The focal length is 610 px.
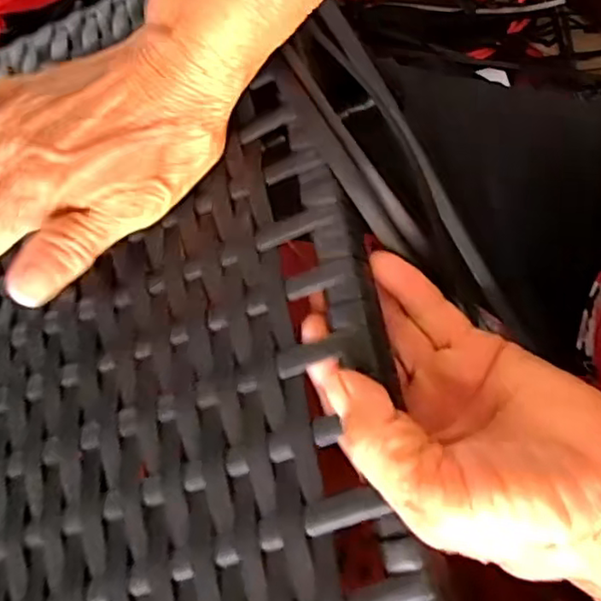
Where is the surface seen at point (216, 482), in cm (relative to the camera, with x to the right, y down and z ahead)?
(-2.5, 6.2, 26.1)

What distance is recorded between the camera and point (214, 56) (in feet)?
0.810

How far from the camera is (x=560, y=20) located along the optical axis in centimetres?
79.6

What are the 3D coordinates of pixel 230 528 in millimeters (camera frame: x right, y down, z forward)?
(-19, 76, 256)

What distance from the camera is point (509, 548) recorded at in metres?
0.201

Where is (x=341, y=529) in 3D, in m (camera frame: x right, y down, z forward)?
(0.018, 0.074, 0.234)

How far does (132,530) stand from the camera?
274 millimetres

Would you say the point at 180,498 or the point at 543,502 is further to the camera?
the point at 180,498

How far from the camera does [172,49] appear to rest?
25.0 centimetres

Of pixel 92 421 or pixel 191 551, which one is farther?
pixel 92 421

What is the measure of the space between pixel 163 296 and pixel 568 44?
2.582 ft

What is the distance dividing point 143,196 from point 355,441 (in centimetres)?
13.1

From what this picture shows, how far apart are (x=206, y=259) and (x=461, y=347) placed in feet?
0.374

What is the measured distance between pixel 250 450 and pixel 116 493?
0.057 meters

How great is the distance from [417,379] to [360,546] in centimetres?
6.1

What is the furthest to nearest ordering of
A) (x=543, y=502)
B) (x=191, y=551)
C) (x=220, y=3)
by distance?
(x=191, y=551), (x=220, y=3), (x=543, y=502)

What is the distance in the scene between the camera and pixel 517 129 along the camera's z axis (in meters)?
0.450

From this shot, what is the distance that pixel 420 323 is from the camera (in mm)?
258

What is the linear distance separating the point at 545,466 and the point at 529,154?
0.318m

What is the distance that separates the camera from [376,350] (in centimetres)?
23.7

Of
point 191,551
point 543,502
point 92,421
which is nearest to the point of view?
point 543,502

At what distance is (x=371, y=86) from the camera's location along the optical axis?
0.292 metres

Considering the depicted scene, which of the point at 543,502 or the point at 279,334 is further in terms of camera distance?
the point at 279,334
